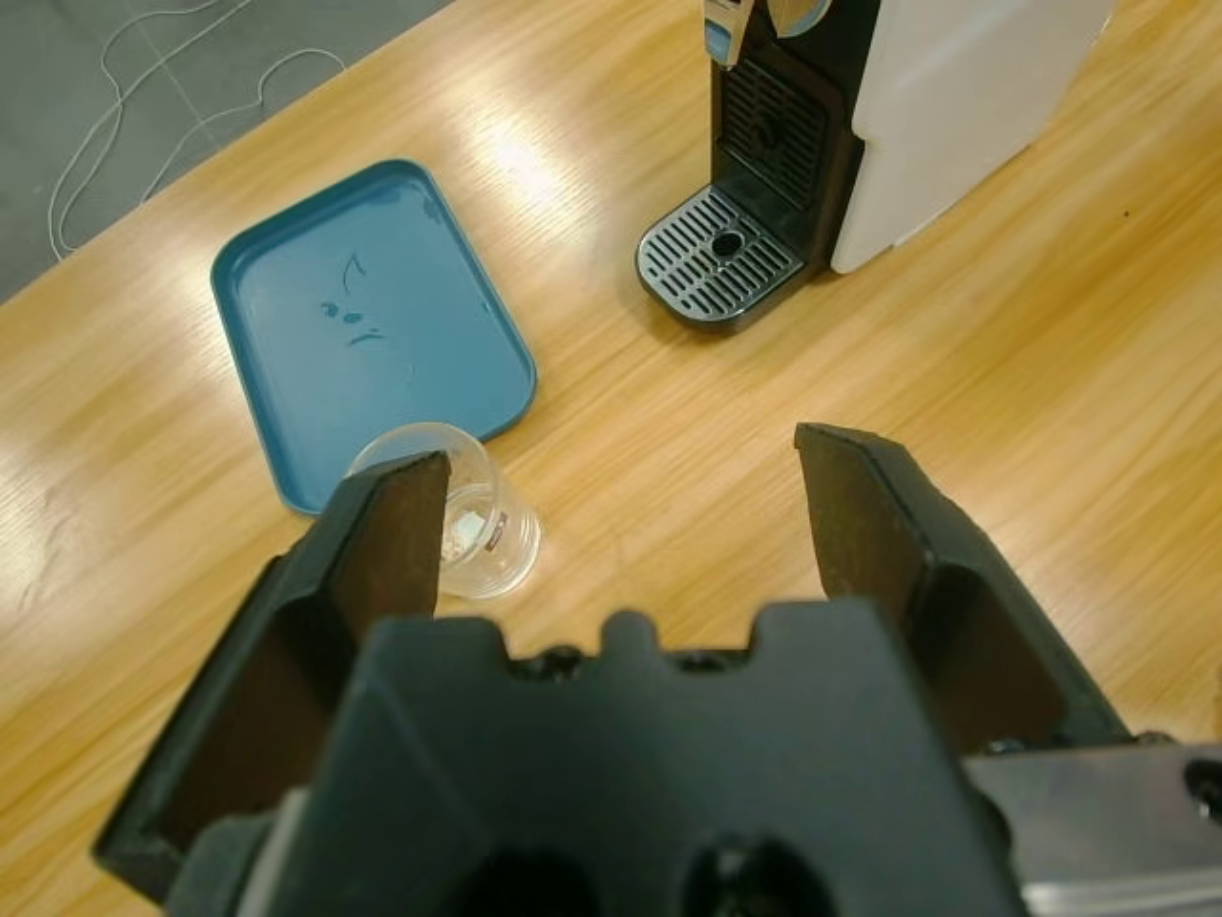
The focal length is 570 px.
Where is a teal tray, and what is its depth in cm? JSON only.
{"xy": [365, 325], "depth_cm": 37.7}
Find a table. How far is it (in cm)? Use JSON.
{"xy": [631, 409], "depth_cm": 33.6}
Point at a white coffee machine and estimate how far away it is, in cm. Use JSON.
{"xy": [955, 79], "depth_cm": 24.6}
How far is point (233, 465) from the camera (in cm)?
35.7
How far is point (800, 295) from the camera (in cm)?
34.6
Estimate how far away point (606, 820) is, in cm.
4.3
